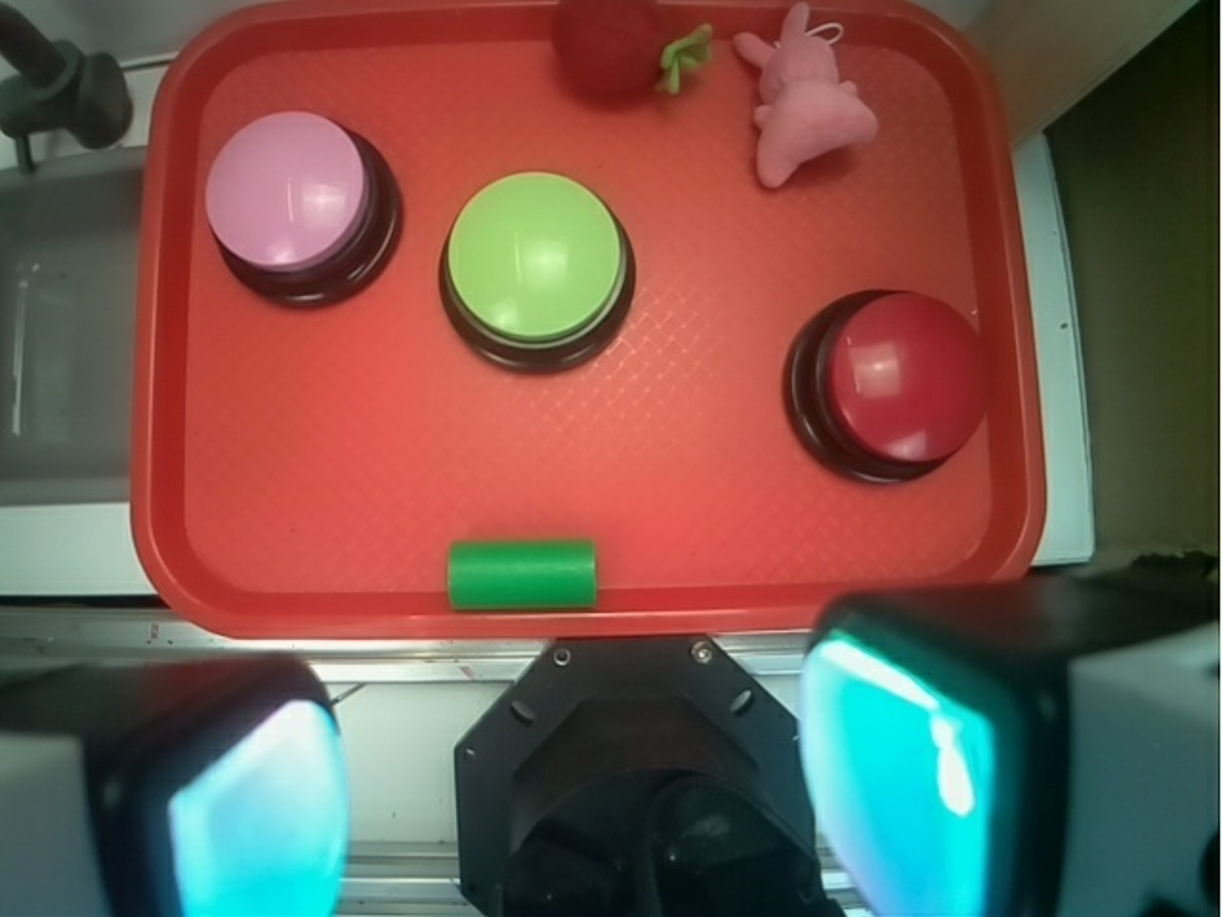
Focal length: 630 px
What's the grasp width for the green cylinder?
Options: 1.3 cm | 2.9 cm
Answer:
2.9 cm
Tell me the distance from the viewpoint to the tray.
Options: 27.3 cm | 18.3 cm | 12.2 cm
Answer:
27.3 cm
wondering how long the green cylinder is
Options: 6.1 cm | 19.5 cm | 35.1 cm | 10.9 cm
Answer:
6.1 cm
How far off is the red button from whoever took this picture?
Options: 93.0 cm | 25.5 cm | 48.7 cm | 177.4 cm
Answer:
25.5 cm
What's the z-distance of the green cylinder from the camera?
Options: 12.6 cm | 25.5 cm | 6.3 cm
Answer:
25.5 cm
